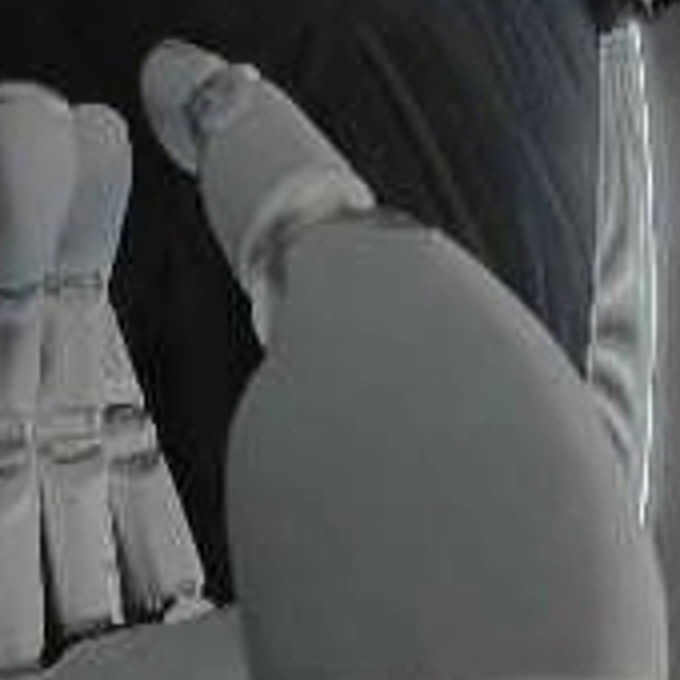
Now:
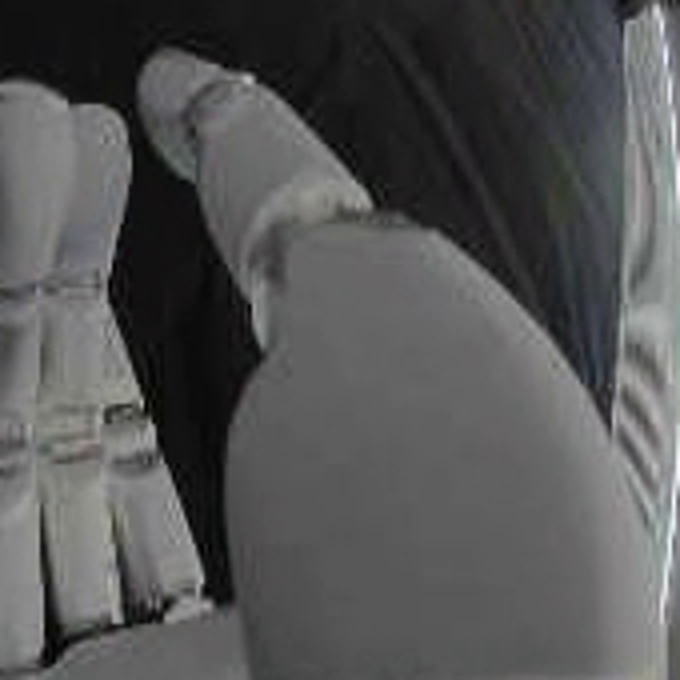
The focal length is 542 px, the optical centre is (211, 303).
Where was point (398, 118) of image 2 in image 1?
[369, 116]
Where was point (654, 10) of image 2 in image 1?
[629, 25]
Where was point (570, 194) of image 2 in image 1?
[542, 201]
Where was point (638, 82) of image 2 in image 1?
[612, 93]
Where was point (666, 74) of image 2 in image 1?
[640, 87]
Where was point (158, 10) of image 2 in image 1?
[138, 0]
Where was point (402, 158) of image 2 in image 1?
[372, 156]
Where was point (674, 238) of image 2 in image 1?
[645, 247]
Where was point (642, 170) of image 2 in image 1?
[614, 180]
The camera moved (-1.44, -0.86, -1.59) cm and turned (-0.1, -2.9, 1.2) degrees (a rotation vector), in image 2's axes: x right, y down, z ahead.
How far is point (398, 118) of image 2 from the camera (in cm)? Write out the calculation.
In image 1: (369, 116)
Lens distortion: too large to triangulate
Depth by eye ~ 106.6 cm
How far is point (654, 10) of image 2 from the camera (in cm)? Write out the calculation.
In image 1: (629, 25)
Lens distortion: too large to triangulate
Depth by eye ~ 215.1 cm
